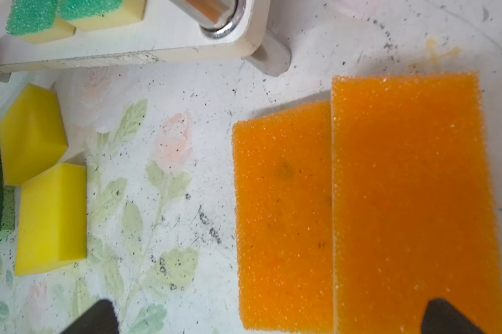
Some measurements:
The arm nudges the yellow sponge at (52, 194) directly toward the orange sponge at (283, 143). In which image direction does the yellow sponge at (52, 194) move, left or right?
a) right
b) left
a
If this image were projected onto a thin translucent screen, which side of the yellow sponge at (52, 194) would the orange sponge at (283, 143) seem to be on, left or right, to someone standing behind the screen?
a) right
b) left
b
